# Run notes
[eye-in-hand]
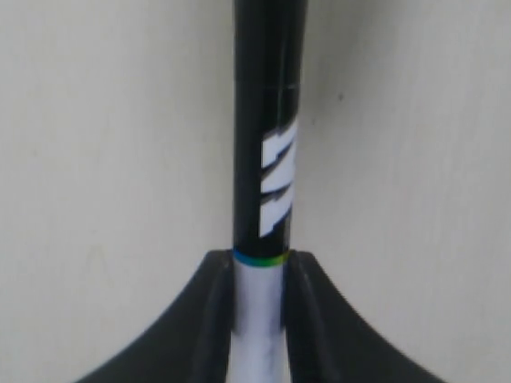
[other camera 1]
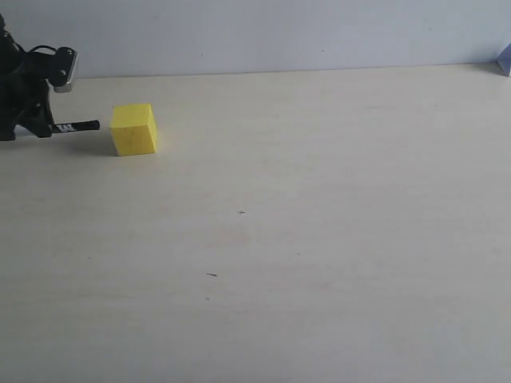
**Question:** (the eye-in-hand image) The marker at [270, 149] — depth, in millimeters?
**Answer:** 91 mm

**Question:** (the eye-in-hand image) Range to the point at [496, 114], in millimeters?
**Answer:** 130 mm

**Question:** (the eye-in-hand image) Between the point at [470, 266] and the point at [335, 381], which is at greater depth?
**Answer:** the point at [470, 266]

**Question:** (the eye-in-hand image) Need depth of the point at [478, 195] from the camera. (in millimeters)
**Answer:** 140 mm

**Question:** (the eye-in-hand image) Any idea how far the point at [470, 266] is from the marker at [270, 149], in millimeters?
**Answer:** 94 mm

